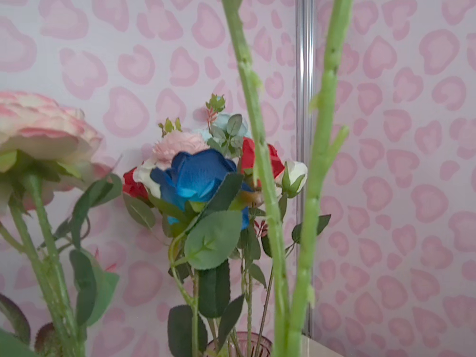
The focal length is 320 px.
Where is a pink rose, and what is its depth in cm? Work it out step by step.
Position in the image: (180, 141)
Endpoints: (152, 158), (200, 134)
Size in the image = √((200 − 152)² + (158 − 134)²) = 54 px
True size ≈ 6.6 cm
Distance from the camera = focal length × true size / size in the image = 320 × 6.6 / 54 = 39.1 cm
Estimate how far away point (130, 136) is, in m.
0.515
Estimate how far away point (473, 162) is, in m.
0.570
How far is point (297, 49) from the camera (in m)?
0.751
